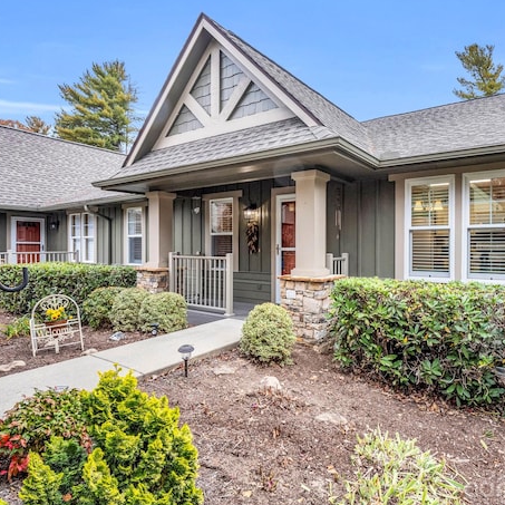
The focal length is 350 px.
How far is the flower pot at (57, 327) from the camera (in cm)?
540.2
